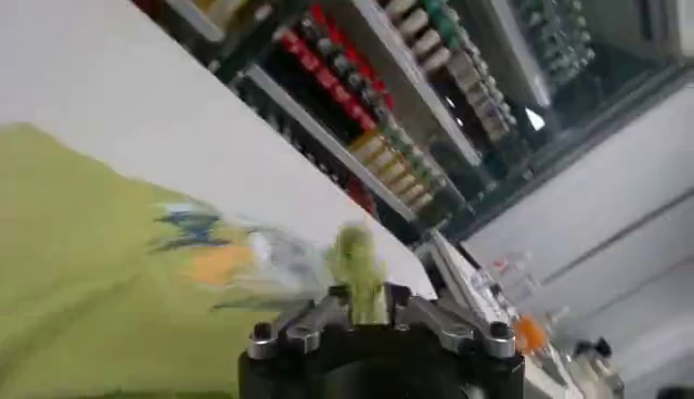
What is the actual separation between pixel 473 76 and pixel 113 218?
49.51 inches

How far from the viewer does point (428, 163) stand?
1411 millimetres

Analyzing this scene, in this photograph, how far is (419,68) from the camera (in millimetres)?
1181

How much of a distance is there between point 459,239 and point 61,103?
8.673 ft

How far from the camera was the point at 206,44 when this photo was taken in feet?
3.294

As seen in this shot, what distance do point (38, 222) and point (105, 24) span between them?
28.8 cm

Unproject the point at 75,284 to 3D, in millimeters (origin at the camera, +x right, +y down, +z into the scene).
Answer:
(-146, 43, 189)

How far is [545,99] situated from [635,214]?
2.299 meters

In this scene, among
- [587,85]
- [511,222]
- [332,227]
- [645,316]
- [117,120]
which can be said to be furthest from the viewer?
[645,316]

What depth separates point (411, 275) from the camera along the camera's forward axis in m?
0.735

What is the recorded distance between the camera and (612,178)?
8.578 ft

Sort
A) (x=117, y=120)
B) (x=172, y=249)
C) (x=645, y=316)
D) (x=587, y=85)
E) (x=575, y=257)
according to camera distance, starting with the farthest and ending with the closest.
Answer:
(x=645, y=316) > (x=575, y=257) > (x=587, y=85) > (x=117, y=120) > (x=172, y=249)

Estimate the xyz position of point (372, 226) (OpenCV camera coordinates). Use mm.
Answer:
(49, 44, 727)

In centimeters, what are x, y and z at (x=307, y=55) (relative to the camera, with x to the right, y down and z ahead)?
(-12.0, -43.7, 105.2)

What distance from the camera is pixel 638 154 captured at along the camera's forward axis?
2.511m

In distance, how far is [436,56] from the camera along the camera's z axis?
1172 millimetres

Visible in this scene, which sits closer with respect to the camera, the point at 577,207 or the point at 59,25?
the point at 59,25

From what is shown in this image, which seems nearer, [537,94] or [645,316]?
[537,94]

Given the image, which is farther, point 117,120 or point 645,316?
point 645,316

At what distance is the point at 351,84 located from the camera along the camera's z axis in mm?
1145

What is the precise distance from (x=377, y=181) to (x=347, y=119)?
0.270m

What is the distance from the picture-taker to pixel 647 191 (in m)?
2.794

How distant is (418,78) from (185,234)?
1.053 m
